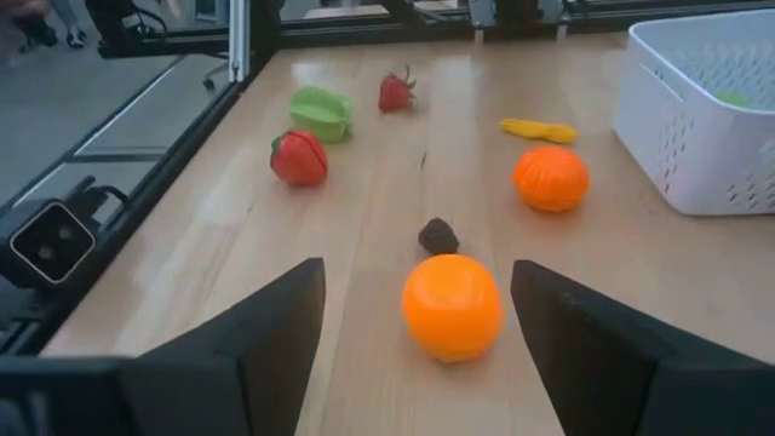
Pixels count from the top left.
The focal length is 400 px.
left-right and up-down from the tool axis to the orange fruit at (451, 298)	right 2.0 centimeters; down 5.0 centimeters
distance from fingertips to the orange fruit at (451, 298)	8.7 centimeters
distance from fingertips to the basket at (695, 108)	23.8 centimeters
